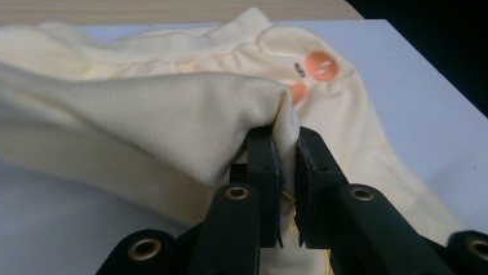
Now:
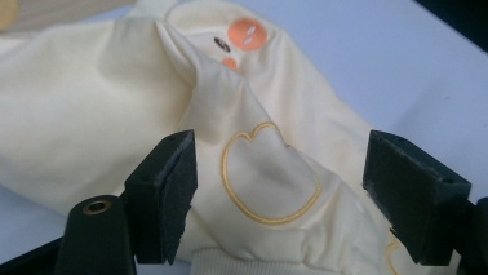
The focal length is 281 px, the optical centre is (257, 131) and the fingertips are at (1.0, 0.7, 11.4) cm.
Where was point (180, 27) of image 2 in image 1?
[269, 48]
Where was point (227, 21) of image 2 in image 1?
[308, 50]
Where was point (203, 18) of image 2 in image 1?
[290, 44]
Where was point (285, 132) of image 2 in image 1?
[340, 161]
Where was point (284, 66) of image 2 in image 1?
[349, 101]
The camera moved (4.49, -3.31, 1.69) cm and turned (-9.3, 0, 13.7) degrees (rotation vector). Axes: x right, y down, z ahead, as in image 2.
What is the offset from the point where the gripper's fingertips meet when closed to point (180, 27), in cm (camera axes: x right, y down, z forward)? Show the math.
Same point in image 1: (269, 48)
Lens distortion: small
Without the rotation = (269, 48) rotated by (9.3, 0, -13.7) degrees = (243, -5)
Disparity in x = 243 - 180 = 63 px
Pixels from centre = 243 - 257 = -14 px
Depth = (focal length * move right - pixels from centre * move ahead) / disparity = (281 * 4.49 - (-14) * 1.69) / 63 = (1261.69 - (-23.66)) / 63 = 1285.35 / 63 = 20.4 cm
Right of the camera = (x - centre x) * depth / focal length = (180 - 257) * 20.4 / 281 = -5.6 cm
Down from the camera = (y - centre y) * depth / focal length = (27 - 131) * 20.4 / 281 = -7.6 cm
From the fingertips = (right, down, depth) - fingertips = (-5.6, -7.6, 20.4) - (1.0, 0.7, 11.4) = (-6.6, -8.3, 9.0) cm
Between the fingers? no
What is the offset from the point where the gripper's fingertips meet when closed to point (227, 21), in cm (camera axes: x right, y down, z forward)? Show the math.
Same point in image 1: (308, 50)
Lens distortion: small
Without the rotation = (308, 50) rotated by (9.3, 0, -13.7) degrees = (284, -13)
Disparity in x = 284 - 227 = 57 px
Pixels from centre = 284 - 257 = 27 px
Depth = (focal length * move right - pixels from centre * move ahead) / disparity = (281 * 4.49 - 27 * 1.69) / 57 = (1261.69 - 45.63) / 57 = 1216.06 / 57 = 21.3 cm
Right of the camera = (x - centre x) * depth / focal length = (227 - 257) * 21.3 / 281 = -2.3 cm
Down from the camera = (y - centre y) * depth / focal length = (21 - 131) * 21.3 / 281 = -8.3 cm
From the fingertips = (right, down, depth) - fingertips = (-2.3, -8.3, 21.3) - (1.0, 0.7, 11.4) = (-3.3, -9.0, 9.9) cm
Between the fingers? no
